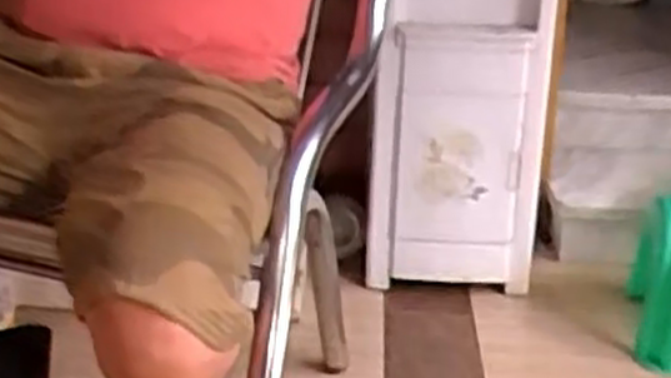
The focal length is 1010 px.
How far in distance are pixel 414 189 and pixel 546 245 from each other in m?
0.438

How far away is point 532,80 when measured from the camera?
5.562 feet

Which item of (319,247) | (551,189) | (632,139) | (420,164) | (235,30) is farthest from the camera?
(632,139)

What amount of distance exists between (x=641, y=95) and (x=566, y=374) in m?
0.927

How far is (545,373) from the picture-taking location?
162.5 centimetres

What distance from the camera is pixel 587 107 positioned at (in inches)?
89.89

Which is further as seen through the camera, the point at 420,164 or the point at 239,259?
the point at 420,164

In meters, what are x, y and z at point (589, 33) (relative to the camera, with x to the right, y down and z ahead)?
(0.677, -0.418, 2.715)

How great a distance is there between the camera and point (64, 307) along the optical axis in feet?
5.391

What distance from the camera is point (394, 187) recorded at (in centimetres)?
174.4

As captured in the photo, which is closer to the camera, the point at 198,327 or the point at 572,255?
the point at 198,327

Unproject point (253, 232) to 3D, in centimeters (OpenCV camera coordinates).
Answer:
(-7.5, 3.9, 91.8)

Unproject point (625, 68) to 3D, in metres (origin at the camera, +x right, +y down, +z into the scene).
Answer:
(0.689, -0.289, 2.432)

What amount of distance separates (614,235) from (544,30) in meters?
0.525

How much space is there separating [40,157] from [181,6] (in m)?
0.228

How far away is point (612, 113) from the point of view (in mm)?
2303

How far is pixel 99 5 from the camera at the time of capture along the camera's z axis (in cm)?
111.3

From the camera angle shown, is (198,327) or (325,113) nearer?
(198,327)

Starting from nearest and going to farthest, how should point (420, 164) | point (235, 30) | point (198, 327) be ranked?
point (198, 327)
point (235, 30)
point (420, 164)

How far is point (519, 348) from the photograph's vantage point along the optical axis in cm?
167.6

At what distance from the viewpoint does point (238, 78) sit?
1.068 meters

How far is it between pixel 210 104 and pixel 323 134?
0.450ft

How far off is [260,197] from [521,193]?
0.913 metres
